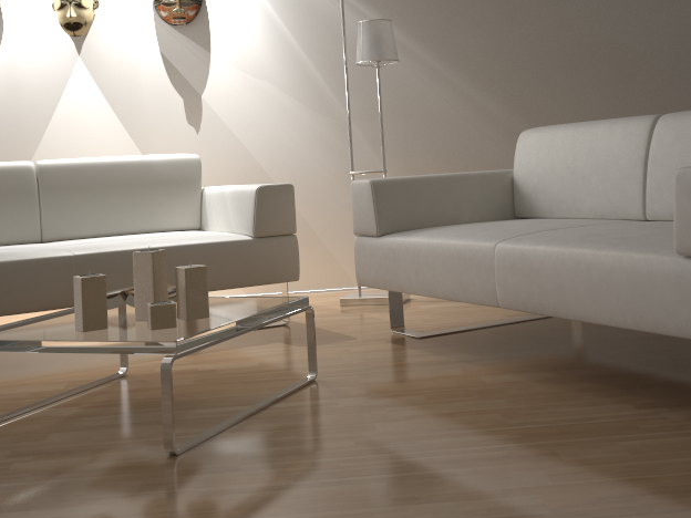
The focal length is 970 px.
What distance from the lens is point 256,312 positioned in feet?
8.80

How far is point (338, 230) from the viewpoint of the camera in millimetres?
5103

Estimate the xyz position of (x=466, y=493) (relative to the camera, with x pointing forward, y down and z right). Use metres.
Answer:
(1.93, 0.43, 0.23)

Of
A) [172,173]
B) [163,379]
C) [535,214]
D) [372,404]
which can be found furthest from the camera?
[172,173]

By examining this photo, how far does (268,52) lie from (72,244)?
1726 mm

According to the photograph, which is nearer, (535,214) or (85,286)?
(85,286)

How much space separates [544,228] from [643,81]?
96.6 inches

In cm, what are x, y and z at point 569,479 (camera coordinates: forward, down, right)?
(196, 42, 43)

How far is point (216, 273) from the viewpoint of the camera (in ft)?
12.4

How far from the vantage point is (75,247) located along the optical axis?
365cm

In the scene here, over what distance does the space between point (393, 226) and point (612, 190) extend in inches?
30.5

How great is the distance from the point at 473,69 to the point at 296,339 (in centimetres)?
204

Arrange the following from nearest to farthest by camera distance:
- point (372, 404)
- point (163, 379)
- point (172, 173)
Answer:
1. point (163, 379)
2. point (372, 404)
3. point (172, 173)

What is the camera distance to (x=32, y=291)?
137 inches

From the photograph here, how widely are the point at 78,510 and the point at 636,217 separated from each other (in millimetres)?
1987

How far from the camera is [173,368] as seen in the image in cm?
333

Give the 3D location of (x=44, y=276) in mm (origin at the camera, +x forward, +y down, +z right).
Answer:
(3491, 55, -1059)

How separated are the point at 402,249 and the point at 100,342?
125 cm

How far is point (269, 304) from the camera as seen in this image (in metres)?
2.82

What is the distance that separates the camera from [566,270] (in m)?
2.59

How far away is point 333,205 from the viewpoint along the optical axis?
16.7 feet

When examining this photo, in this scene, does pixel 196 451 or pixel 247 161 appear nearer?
pixel 196 451

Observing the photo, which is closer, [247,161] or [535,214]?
[535,214]
